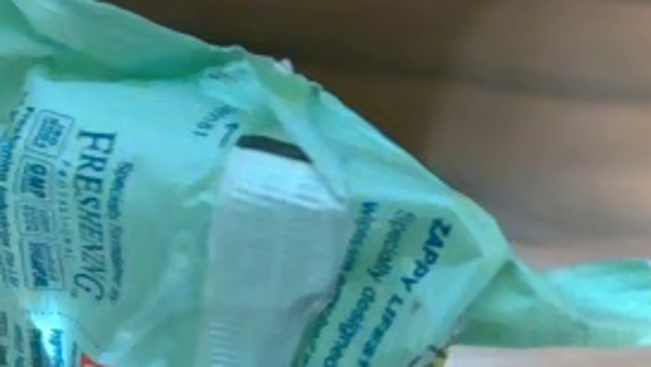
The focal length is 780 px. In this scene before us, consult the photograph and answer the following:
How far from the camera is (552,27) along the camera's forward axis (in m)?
0.097

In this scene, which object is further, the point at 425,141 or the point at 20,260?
the point at 425,141

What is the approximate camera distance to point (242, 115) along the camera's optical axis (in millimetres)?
81

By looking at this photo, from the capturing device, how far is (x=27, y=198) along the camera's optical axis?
77 mm

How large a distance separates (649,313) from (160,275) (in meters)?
0.065

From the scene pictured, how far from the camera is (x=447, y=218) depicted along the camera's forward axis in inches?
3.20

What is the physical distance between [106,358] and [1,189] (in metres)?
0.021

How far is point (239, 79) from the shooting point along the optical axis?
0.086m

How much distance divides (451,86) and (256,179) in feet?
0.111

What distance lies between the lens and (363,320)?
0.269 ft

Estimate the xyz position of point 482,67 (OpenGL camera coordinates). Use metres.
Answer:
(0.019, 0.014, -0.098)

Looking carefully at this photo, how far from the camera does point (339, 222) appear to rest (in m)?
0.078

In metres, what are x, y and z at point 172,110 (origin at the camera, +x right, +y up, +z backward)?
(-0.016, 0.008, -0.080)

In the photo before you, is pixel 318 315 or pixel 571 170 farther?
pixel 571 170

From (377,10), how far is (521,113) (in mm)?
24

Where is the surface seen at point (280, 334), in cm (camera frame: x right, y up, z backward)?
(-0.5, -1.6, -8.1)

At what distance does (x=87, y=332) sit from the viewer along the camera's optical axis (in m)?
0.080

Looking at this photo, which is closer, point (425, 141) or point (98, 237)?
point (98, 237)

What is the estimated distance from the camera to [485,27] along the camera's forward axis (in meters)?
0.096

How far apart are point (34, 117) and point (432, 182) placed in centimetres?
4.3
